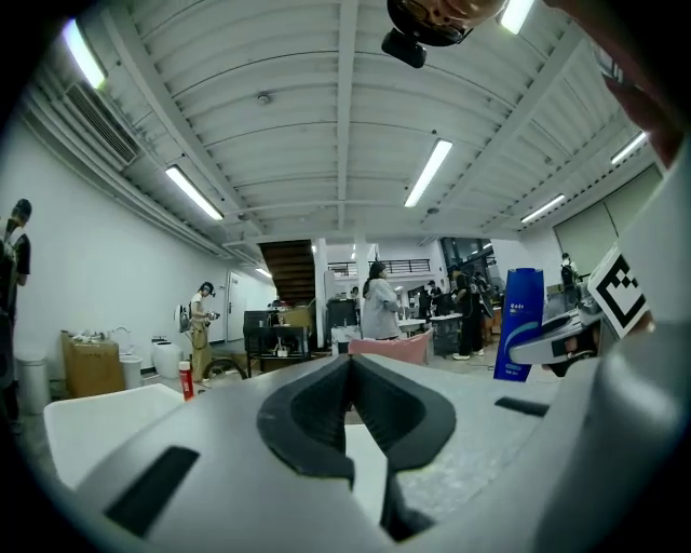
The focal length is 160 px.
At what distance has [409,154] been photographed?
179.9cm

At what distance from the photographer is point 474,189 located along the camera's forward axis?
2308 millimetres

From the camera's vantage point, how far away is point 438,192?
2.523 metres

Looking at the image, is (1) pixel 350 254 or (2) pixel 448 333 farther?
(1) pixel 350 254

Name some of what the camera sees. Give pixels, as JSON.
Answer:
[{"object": "blue bottle", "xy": [522, 321]}]

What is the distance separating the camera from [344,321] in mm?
2874

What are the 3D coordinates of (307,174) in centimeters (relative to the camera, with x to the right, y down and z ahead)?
(-57.5, -140.3, 208.1)

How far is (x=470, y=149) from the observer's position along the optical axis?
1563 mm

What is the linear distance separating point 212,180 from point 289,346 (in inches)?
121.98

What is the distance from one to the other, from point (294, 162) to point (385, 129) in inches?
47.77

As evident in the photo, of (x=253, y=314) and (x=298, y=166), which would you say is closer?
(x=298, y=166)

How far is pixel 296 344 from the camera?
9.927ft

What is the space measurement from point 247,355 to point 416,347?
8.460 ft

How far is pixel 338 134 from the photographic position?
4.558ft

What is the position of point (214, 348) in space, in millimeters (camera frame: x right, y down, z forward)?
(-3252, 1854, 3106)

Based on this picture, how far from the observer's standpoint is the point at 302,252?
4.019m

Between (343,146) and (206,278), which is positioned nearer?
(343,146)

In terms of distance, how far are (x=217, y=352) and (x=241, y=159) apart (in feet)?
12.446
